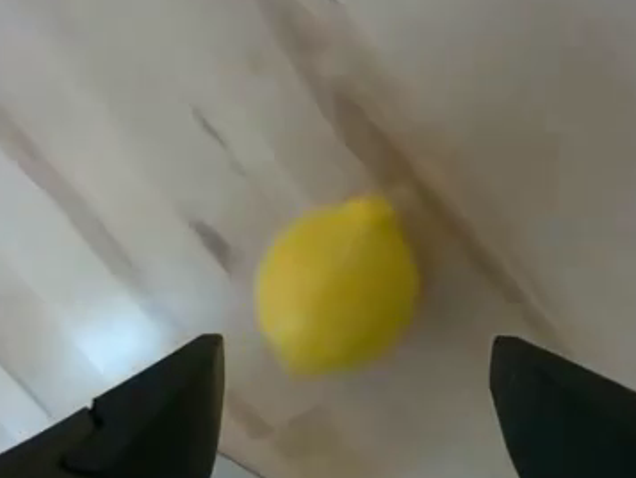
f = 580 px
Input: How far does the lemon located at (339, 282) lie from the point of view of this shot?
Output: It's about 15.4 centimeters away.
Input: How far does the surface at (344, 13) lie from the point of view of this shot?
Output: It's about 15.8 centimeters away.
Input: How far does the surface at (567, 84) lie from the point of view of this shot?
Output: It's about 14.5 centimeters away.
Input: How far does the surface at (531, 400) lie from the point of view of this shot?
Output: It's about 8.9 centimeters away.
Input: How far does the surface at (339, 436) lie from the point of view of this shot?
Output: It's about 20.9 centimeters away.
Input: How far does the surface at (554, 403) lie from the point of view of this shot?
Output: It's about 8.3 centimeters away.
